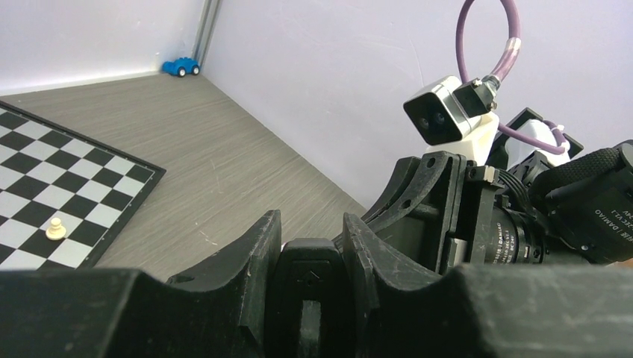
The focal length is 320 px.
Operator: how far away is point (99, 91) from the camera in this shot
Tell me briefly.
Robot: 27.2 inches from the camera.
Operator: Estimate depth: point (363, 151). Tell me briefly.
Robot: The depth is 32.2 inches.
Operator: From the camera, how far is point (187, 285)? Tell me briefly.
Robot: That's 2.6 inches.
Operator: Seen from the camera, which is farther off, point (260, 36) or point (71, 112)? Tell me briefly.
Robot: Point (260, 36), by depth.
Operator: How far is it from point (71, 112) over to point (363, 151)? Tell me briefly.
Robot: I'd say 24.8 inches.
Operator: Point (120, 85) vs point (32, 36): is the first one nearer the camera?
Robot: No
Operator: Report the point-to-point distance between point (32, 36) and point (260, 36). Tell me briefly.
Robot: It's about 18.3 inches.
